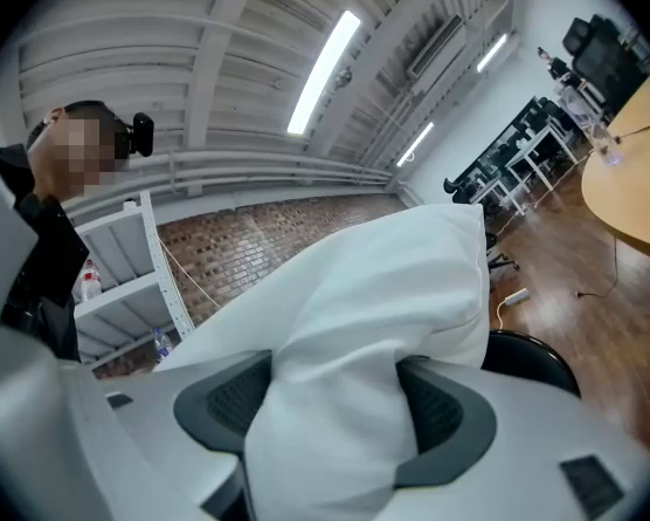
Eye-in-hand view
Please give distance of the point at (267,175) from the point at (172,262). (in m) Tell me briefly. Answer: About 1.4 metres.
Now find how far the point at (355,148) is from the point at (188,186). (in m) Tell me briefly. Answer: That's roughly 3.0 metres.
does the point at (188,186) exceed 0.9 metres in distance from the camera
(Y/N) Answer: Y.
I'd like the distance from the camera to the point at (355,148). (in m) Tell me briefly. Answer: The camera is 3.2 metres from the point at (355,148).
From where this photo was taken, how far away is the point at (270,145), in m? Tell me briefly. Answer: The depth is 2.1 metres.
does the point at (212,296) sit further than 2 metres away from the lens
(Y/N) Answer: N.
